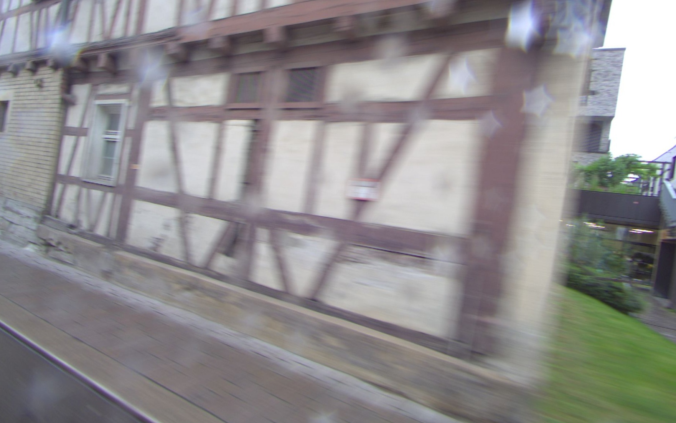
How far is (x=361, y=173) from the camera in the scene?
3.71 m

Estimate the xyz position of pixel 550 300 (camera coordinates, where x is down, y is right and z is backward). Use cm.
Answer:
(64, 158, -279)

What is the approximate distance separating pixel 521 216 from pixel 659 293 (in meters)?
20.7

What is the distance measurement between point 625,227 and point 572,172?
2587cm

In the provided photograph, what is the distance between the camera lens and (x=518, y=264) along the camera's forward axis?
292cm

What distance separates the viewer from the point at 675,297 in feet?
47.1

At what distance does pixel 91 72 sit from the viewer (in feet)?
21.8

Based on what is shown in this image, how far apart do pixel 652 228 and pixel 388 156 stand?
932 inches

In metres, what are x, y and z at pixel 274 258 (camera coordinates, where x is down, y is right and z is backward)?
(0.50, -0.70, -4.14)

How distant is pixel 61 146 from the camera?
272 inches

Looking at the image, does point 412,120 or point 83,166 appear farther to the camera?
point 83,166

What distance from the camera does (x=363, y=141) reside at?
3700 millimetres

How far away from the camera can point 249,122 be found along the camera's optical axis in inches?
179

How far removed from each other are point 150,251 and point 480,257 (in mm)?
4366

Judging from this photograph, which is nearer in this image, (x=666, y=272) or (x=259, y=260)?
(x=259, y=260)

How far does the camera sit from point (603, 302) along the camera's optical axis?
10444mm

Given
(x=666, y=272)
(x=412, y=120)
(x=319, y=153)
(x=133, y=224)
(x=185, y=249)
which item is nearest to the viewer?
(x=412, y=120)

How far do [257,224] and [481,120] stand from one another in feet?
8.47

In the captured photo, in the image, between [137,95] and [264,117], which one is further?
[137,95]

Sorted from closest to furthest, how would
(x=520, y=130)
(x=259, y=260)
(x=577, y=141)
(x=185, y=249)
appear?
(x=577, y=141) → (x=520, y=130) → (x=259, y=260) → (x=185, y=249)

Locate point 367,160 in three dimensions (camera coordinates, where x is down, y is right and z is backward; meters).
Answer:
(-0.47, 0.29, -3.68)

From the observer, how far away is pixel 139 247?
17.7 feet

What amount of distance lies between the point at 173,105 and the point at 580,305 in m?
8.54
